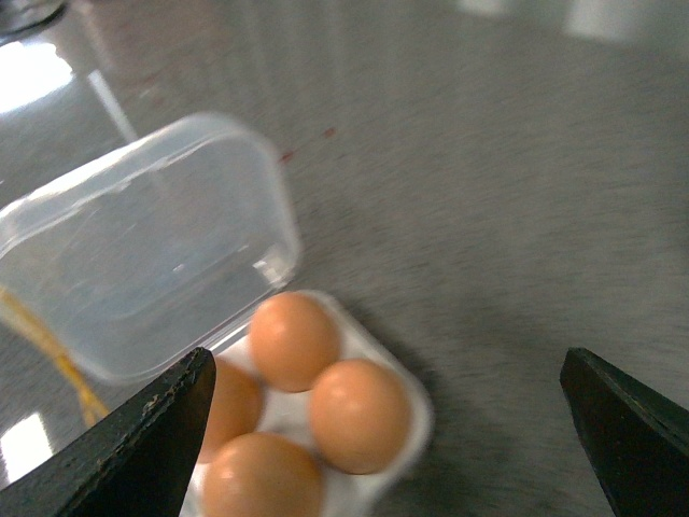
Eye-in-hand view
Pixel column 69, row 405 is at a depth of 24.2 cm.
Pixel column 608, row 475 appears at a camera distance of 8.5 cm.
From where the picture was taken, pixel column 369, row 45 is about 50.6 cm away.
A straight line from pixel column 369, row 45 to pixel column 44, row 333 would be 47.7 cm long.
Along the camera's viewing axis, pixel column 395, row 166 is 34.0 cm out.
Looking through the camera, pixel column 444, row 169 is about 32.7 cm away.
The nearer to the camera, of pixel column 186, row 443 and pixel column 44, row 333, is pixel column 186, row 443.
